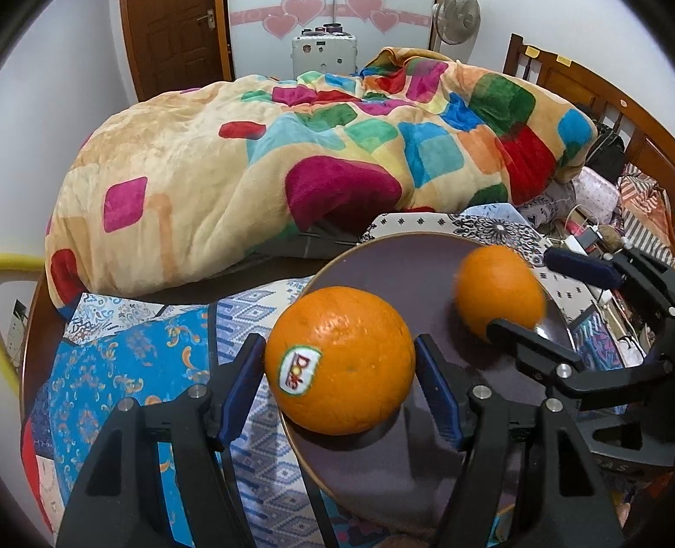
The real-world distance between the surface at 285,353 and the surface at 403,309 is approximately 9.6 centimetres.
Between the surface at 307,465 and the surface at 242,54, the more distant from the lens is the surface at 242,54.
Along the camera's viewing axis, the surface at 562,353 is 7.8 centimetres out.
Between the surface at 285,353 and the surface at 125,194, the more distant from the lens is the surface at 125,194.
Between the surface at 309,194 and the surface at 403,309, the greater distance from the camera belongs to the surface at 309,194.
